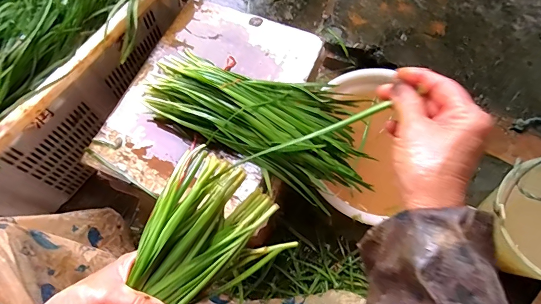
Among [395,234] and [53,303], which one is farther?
[53,303]

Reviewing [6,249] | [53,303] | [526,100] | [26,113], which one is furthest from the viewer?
[526,100]

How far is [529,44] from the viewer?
1.09 metres

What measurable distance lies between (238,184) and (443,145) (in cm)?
19.1

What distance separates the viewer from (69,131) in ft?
2.41

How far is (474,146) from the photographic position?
25.9 cm

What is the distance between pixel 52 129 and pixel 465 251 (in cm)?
71.7

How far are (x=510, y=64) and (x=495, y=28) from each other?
12.8 centimetres

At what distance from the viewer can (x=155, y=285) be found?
0.34m

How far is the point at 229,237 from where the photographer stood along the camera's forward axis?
1.173 feet

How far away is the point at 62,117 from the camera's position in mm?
695

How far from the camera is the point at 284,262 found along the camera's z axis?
825mm

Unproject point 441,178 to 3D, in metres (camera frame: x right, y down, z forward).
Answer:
(0.120, 0.019, 0.254)

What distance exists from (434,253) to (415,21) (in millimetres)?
1068

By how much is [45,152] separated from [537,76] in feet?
4.25

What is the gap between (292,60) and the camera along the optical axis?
2.359ft

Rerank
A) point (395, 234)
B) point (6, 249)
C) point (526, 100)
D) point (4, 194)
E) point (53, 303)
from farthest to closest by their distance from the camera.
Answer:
1. point (526, 100)
2. point (4, 194)
3. point (6, 249)
4. point (53, 303)
5. point (395, 234)

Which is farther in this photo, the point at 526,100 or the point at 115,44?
the point at 526,100

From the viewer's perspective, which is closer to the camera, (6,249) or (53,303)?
(53,303)

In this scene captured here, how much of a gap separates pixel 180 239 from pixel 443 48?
1.05m

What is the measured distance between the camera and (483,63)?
108.3 cm

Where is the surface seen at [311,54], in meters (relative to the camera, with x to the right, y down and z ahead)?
(0.082, -0.195, 0.722)

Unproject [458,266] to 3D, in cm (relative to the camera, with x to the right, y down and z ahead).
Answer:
(11.8, 7.2, 22.6)
